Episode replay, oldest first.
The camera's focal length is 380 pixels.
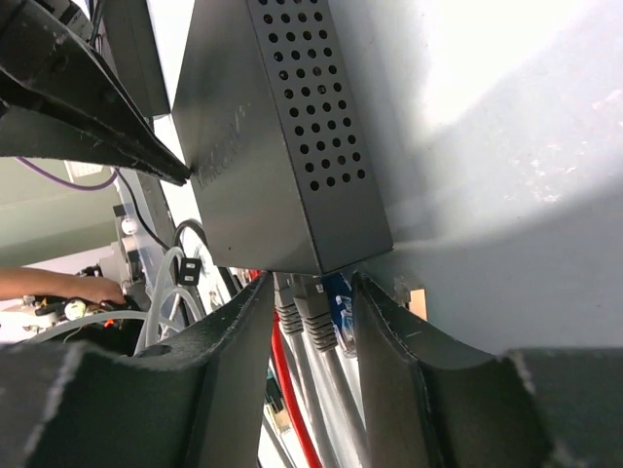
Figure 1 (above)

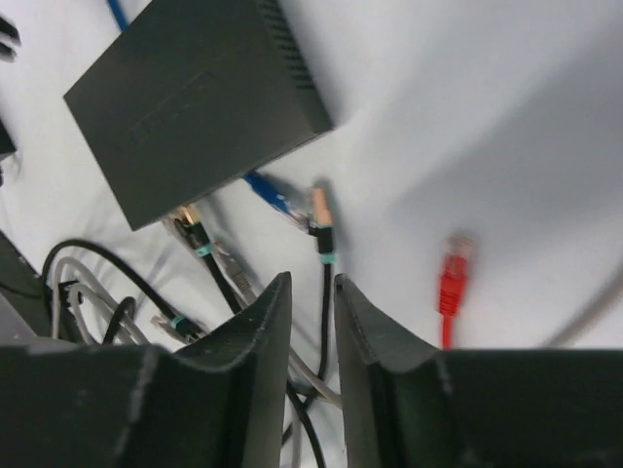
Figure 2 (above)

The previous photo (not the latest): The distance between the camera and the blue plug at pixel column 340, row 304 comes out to 148 millimetres.
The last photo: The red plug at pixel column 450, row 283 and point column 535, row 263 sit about 41 millimetres from each other.
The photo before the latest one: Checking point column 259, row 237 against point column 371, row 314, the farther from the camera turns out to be point column 259, row 237.
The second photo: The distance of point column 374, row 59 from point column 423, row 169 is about 58 millimetres.
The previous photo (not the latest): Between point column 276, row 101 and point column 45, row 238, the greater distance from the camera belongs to point column 45, row 238.
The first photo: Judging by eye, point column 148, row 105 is 327 millimetres from the camera.
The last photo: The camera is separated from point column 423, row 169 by 190 millimetres.
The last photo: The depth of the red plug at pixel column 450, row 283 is 199 millimetres.
